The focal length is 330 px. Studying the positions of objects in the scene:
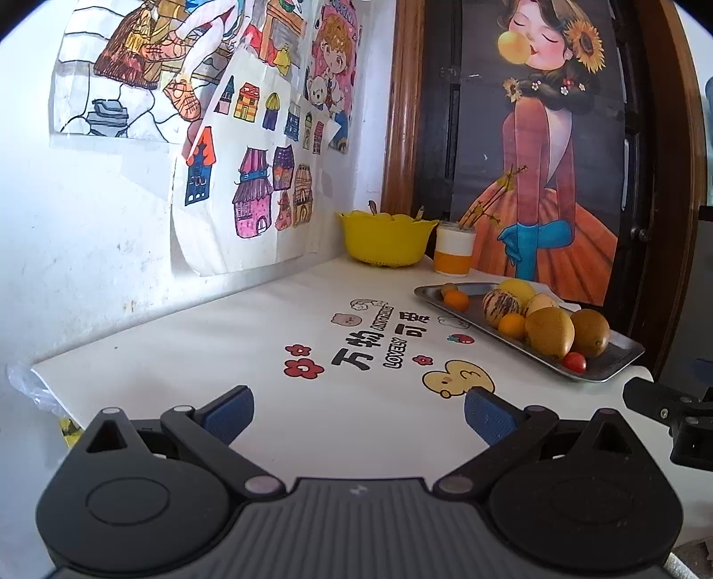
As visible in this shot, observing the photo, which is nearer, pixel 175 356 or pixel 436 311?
pixel 175 356

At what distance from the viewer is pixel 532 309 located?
347 millimetres

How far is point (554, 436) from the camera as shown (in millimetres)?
79

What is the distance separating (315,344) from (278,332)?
39 mm

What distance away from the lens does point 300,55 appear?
38.3cm

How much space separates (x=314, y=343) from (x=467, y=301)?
22.3 cm

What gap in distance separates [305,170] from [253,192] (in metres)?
0.152

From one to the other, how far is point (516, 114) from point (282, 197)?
825mm

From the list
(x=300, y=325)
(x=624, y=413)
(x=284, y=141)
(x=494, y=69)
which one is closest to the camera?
(x=624, y=413)

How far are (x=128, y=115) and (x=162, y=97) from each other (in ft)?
0.133

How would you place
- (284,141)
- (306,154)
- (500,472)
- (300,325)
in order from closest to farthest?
1. (500,472)
2. (300,325)
3. (284,141)
4. (306,154)

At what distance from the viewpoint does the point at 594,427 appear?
7.2cm

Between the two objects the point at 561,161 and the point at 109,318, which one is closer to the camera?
the point at 109,318

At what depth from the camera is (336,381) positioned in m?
0.237

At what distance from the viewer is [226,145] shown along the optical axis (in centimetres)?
30.0

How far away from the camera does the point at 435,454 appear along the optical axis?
16.8cm

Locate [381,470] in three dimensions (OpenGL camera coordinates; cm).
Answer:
(1.2, -8.3, -15.5)

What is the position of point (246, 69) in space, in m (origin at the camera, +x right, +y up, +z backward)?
(-0.124, 0.264, -0.279)

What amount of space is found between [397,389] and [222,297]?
23.2cm

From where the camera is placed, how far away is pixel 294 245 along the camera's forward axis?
498 mm

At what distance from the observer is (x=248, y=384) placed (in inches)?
8.29

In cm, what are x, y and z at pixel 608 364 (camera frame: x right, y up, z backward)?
(25.9, -5.8, -26.8)

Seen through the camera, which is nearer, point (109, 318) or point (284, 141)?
point (109, 318)
